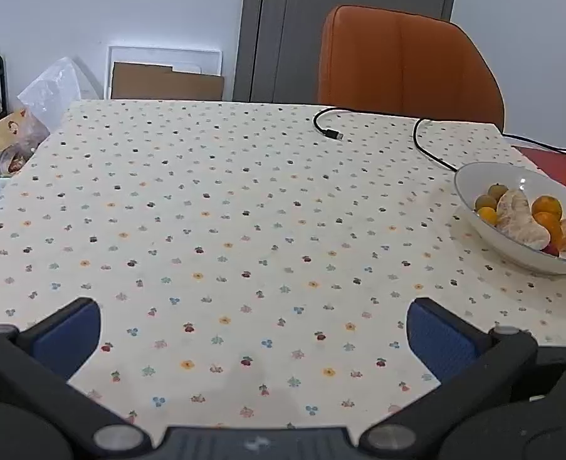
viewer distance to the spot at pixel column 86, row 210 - 39.9 cm
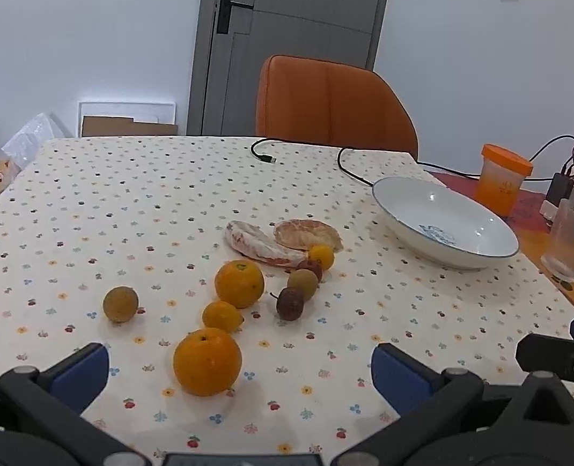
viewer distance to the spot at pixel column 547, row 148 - 97.1 cm
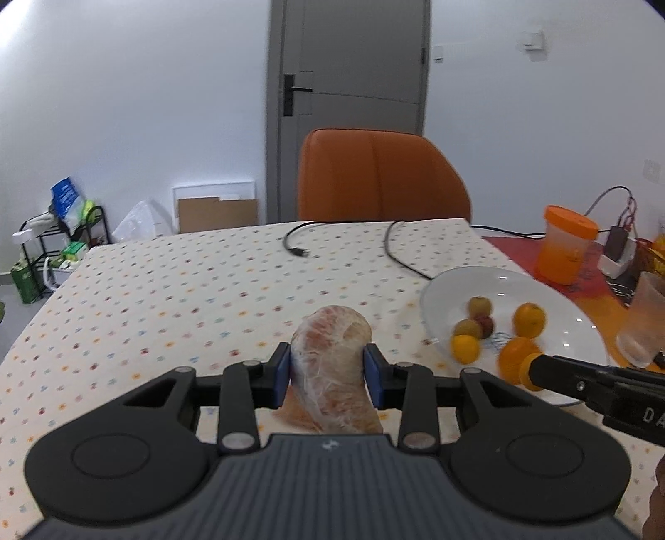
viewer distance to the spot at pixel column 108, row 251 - 41.3 cm
